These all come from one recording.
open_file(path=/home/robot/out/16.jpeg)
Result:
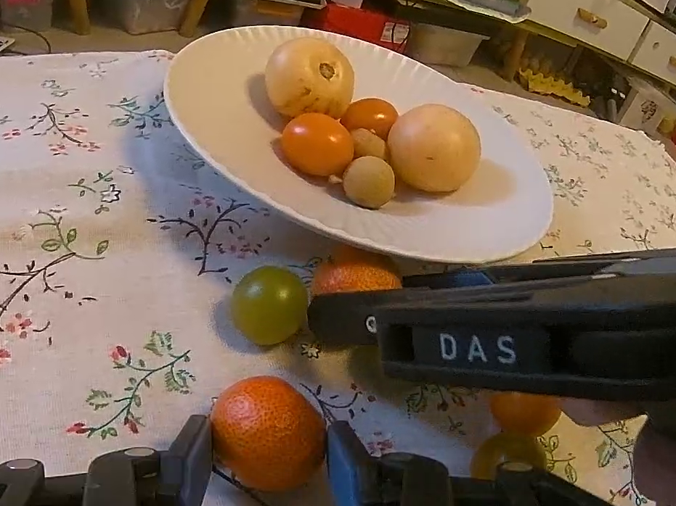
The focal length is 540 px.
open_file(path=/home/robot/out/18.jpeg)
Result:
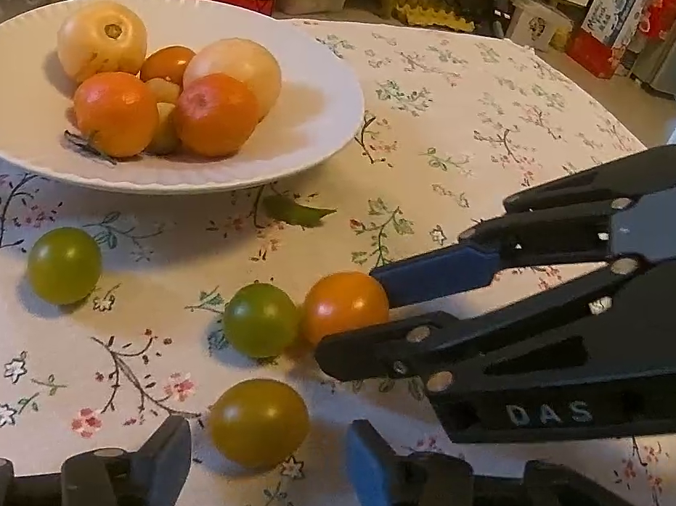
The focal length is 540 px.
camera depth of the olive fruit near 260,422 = 15.9 centimetres
